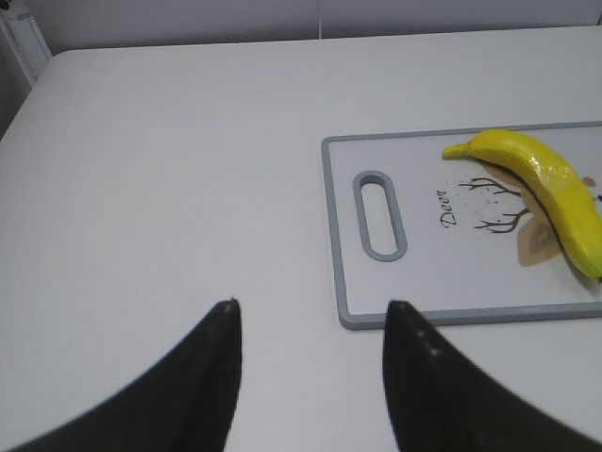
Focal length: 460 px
Is the spot at (362, 409) at less than 20 in from the camera? Return a boolean. true
Is the spot at (372, 388) at less than 29 in from the camera? Return a boolean. true
Is the spot at (185, 229) at less than 10 in from the camera? Return a boolean. false
Is the spot at (288, 379) at less than 10 in from the camera? Return a boolean. false
